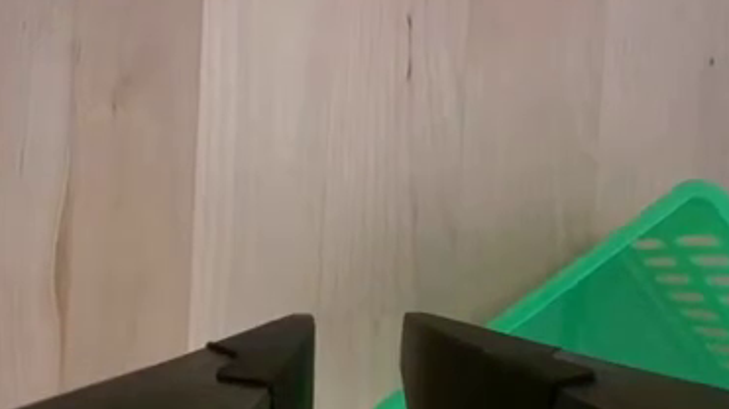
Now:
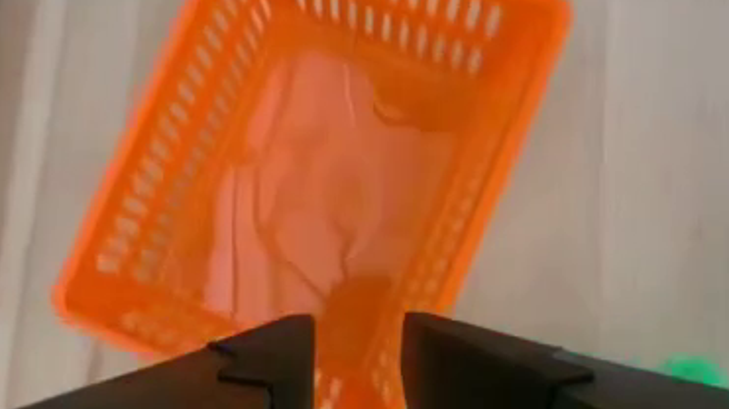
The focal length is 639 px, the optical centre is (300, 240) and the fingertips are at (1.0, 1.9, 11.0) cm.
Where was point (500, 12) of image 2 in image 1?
out of view
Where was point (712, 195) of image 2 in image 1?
[728, 21]
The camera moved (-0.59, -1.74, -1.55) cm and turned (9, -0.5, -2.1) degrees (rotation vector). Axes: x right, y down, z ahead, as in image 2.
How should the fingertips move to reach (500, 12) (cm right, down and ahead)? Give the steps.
In image 1: out of view, so can't triangulate
Estimated depth: about 20.5 cm
Right of the camera = (x - centre x) * depth / focal length = (500 - 300) * 20.5 / 639 = 6.4 cm
Down from the camera = (y - centre y) * depth / focal length = (12 - 240) * 20.5 / 639 = -7.3 cm
From the fingertips = (right, down, depth) - fingertips = (6.4, -7.3, 20.5) - (1.0, 1.9, 11.0) = (5.4, -9.2, 9.5) cm
Between the fingers? no
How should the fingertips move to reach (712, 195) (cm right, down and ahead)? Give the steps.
In image 1: (728, 21)
Lens distortion: small
Without the rotation = (728, 21) rotated by (-9, 0.5, 2.1) degrees = (725, 142)
Parallax in y = 142 - 195 = -53 px
Pixels from centre = 142 - 240 = -98 px
Depth = (focal length * move down - pixels from centre * move ahead) / parallax = (639 * (-1.74) - (-98) * (-1.55)) / (-53) = (-1111.86 - 151.9) / (-53) = -1263.76 / (-53) = 23.8 cm
Right of the camera: about 15.5 cm
Down from the camera: about -1.7 cm
From the fingertips = (right, down, depth) - fingertips = (15.5, -1.7, 23.8) - (1.0, 1.9, 11.0) = (14.5, -3.6, 12.8) cm
Between the fingers? no
